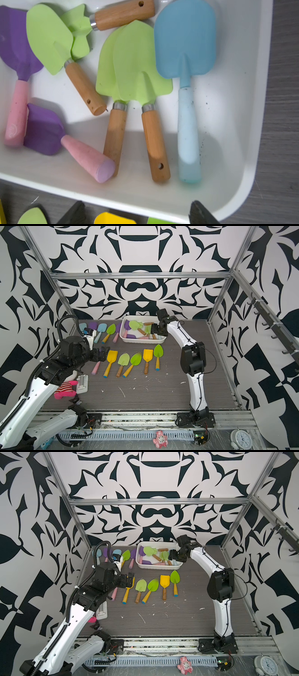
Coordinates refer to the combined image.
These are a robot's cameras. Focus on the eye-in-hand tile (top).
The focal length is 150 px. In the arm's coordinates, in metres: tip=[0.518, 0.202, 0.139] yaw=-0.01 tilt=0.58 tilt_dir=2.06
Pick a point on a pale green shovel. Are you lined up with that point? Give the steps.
Pale green shovel: at (47, 36)
Going straight down, the gripper lands at: (162, 172)
Offset right in the picture ≈ -0.164 m
Offset up in the picture ≈ 0.167 m
Picture right, in the arm's axes = (cos(yaw), sin(yaw)) = (cos(-0.01), sin(-0.01)) = (1.000, -0.010)
Picture up, in the arm's axes = (-sin(yaw), cos(yaw)) = (0.010, 1.000)
Move = offset right × picture right + offset up × picture up = -0.164 × (1.000, -0.010) + 0.167 × (0.010, 1.000) = (-0.162, 0.169) m
Goal = tip + move = (0.518, 0.202) + (-0.162, 0.169) = (0.356, 0.371) m
Distance to move = √((-0.162)² + 0.169²) = 0.234 m
Lined up (within 0.02 m)? 0.234 ≥ 0.02, so no
